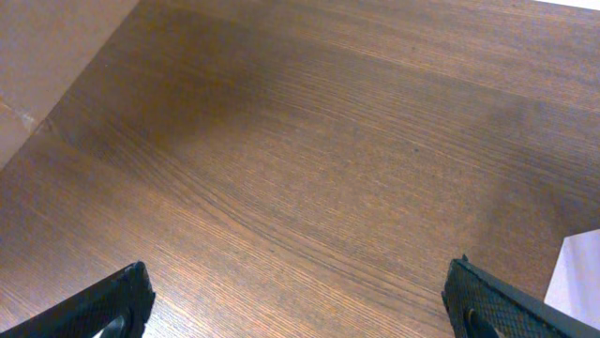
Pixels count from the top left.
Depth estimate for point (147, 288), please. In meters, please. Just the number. 0.094
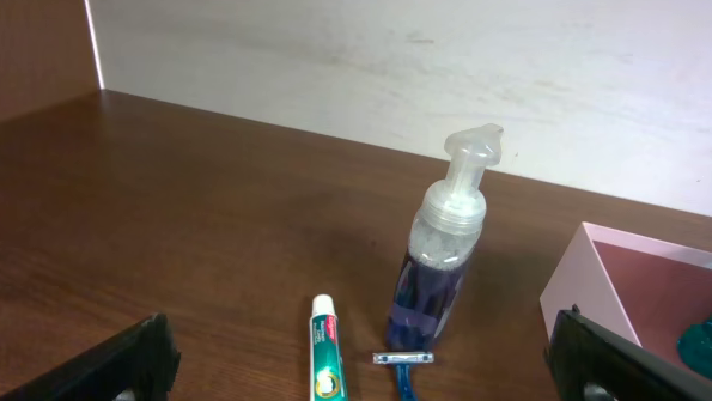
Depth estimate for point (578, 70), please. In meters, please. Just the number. 0.523
